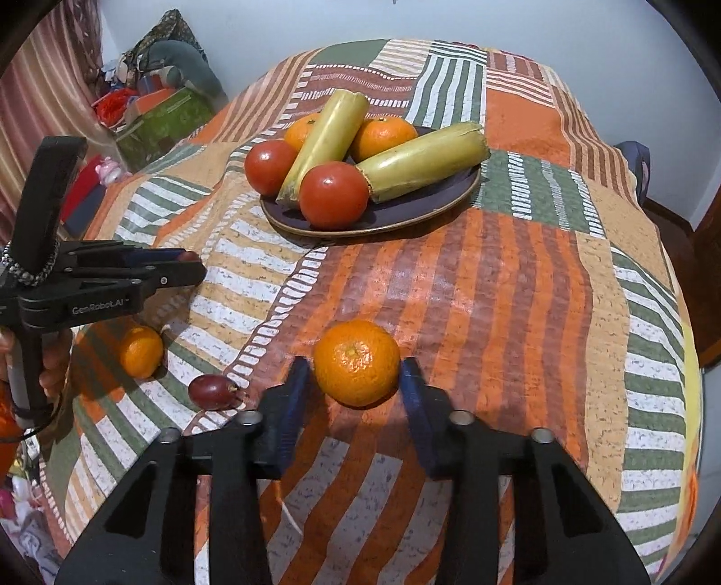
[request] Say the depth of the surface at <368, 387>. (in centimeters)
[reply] The depth is 10.6 centimeters.
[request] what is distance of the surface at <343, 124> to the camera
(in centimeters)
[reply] 18.3 centimeters.
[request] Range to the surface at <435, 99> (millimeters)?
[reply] Looks like 300 millimeters.
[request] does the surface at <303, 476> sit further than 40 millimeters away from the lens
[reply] yes
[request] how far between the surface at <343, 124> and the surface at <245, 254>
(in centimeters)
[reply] roughly 12.4 centimeters
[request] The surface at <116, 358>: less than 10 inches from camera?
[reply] yes
